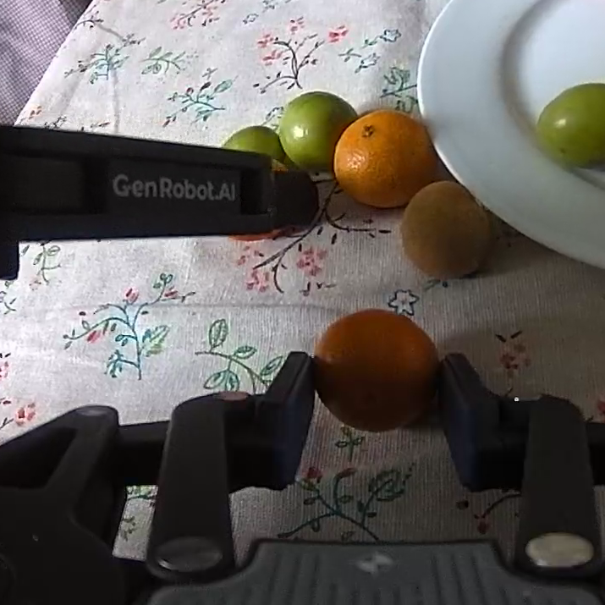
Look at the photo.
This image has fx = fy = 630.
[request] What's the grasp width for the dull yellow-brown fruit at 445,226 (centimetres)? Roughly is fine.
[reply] about 3 centimetres
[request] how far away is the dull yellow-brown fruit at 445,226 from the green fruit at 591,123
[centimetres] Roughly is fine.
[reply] about 5 centimetres
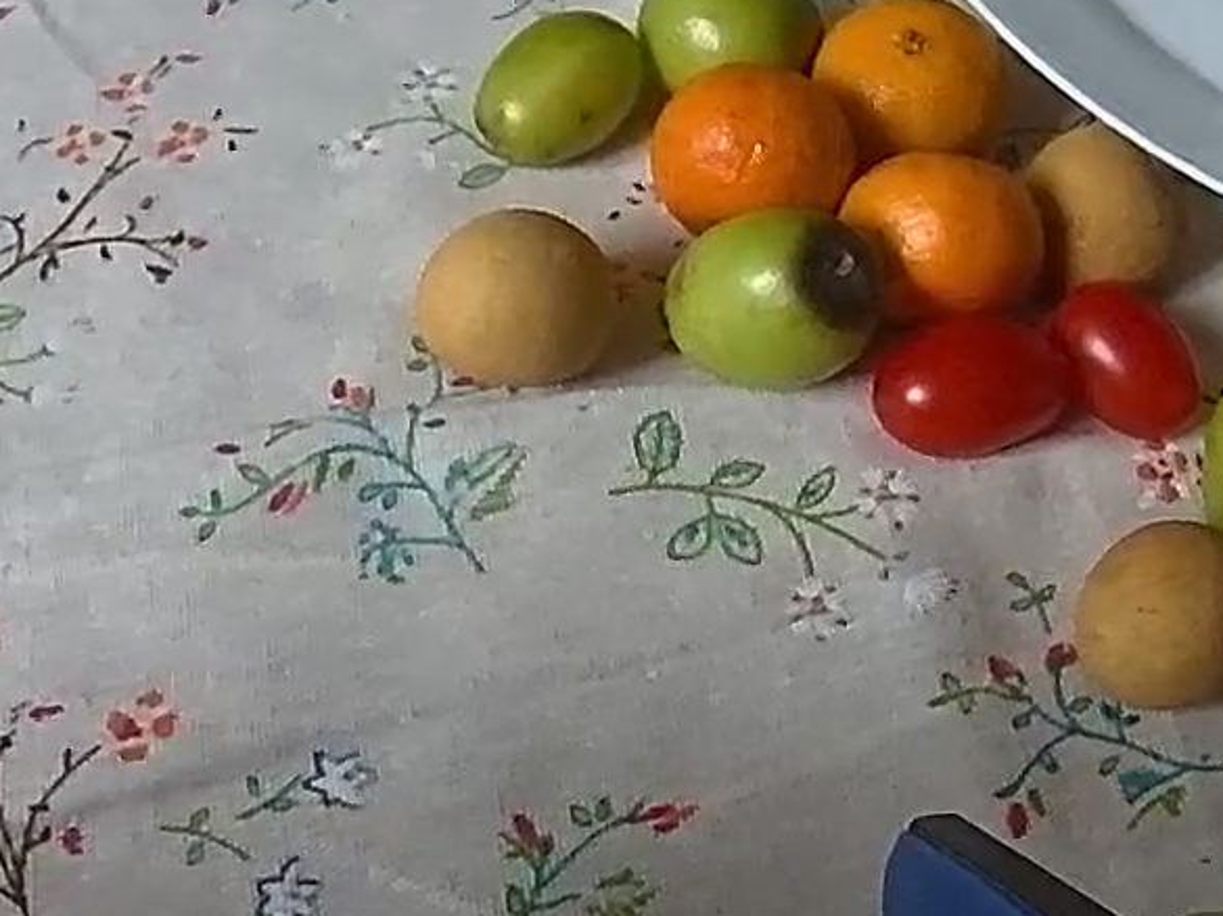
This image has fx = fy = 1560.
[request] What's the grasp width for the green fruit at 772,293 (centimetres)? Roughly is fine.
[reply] about 3 centimetres
